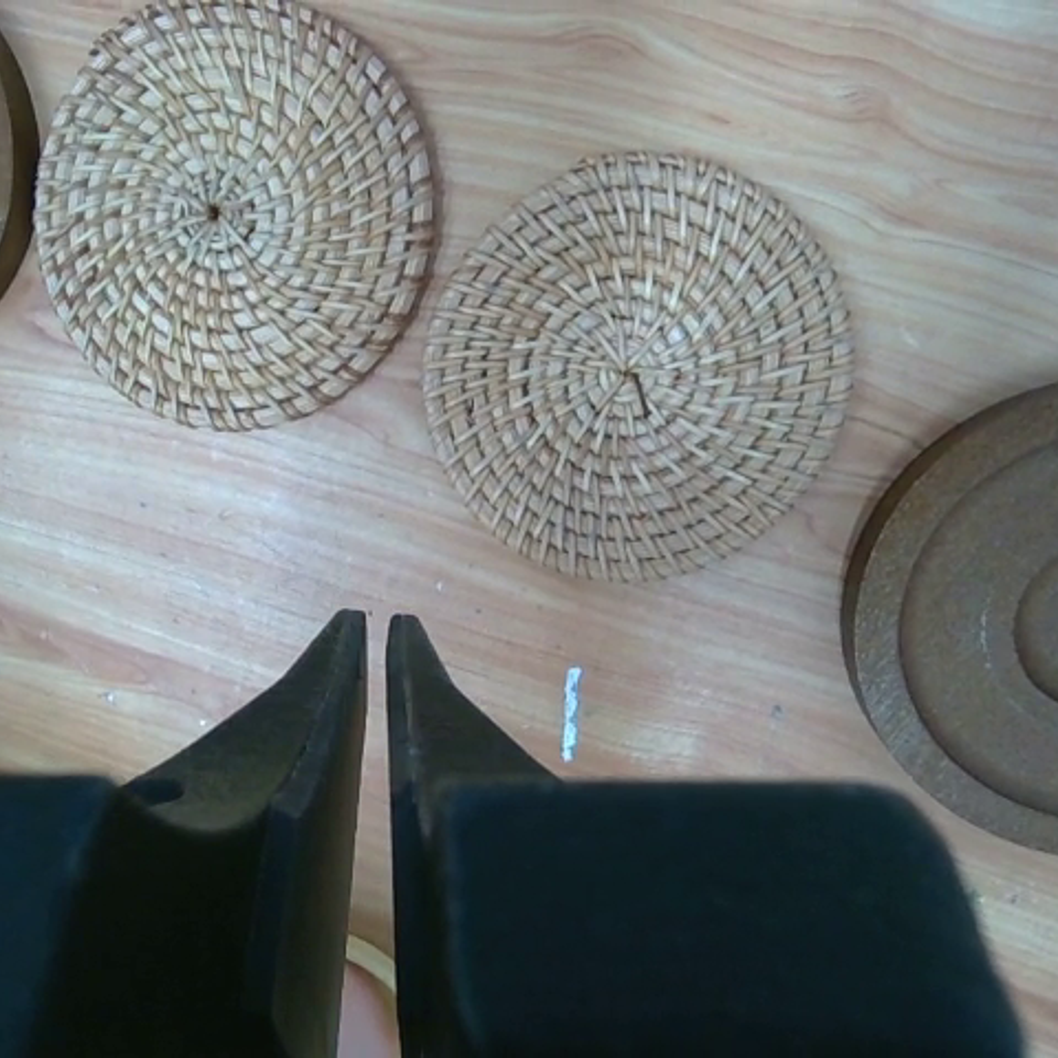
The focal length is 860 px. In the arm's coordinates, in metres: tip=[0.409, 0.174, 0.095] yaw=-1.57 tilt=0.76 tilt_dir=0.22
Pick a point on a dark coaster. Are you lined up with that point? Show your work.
Dark coaster: at (984, 585)
Spot straight below the gripper: (446, 560)
Offset right in the picture: about 0.124 m
Offset up in the picture: about 0.001 m
Picture right, in the arm's axes = (cos(yaw), sin(yaw)) = (cos(-1.57), sin(-1.57)) = (0.001, -1.000)
Picture up, in the arm's axes = (-sin(yaw), cos(yaw)) = (1.000, 0.001)
Move = offset right * picture right + offset up * picture up = 0.124 * (0.001, -1.000) + 0.001 * (1.000, 0.001) = (0.001, -0.124) m
Goal = tip + move = (0.409, 0.174) + (0.001, -0.124) = (0.410, 0.050) m
Distance to move = sqrt(0.001^2 + (-0.124)^2) = 0.124 m
Lined up (within 0.02 m)? 0.124 >= 0.02, so no
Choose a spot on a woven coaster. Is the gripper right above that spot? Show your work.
Woven coaster: at (635, 373)
Spot straight below the gripper: (446, 560)
Offset right in the picture: about 0.046 m
Offset up in the picture: about 0.048 m
Picture right, in the arm's axes = (cos(yaw), sin(yaw)) = (cos(-1.57), sin(-1.57)) = (0.001, -1.000)
Picture up, in the arm's axes = (-sin(yaw), cos(yaw)) = (1.000, 0.001)
Move = offset right * picture right + offset up * picture up = 0.046 * (0.001, -1.000) + 0.048 * (1.000, 0.001) = (0.048, -0.046) m
Goal = tip + move = (0.409, 0.174) + (0.048, -0.046) = (0.457, 0.128) m
Distance to move = sqrt(0.048^2 + (-0.046)^2) = 0.066 m
Lined up (within 0.02 m)? 0.066 >= 0.02, so no
